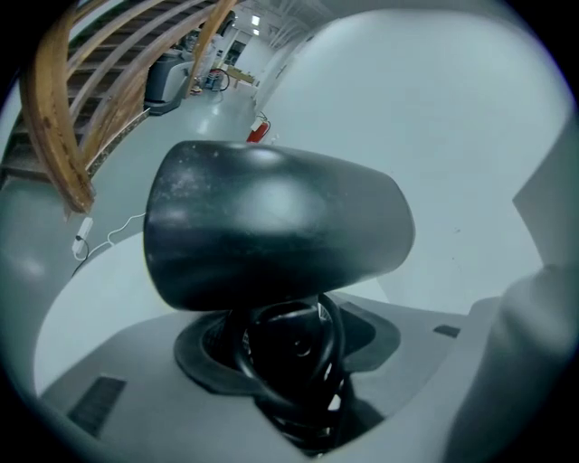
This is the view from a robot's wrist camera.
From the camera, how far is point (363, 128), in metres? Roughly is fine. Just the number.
0.45

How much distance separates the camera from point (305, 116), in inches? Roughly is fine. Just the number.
32

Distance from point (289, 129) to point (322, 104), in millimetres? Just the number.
368

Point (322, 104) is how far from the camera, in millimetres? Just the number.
676

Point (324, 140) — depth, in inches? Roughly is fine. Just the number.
25

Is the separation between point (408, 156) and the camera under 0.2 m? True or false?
false

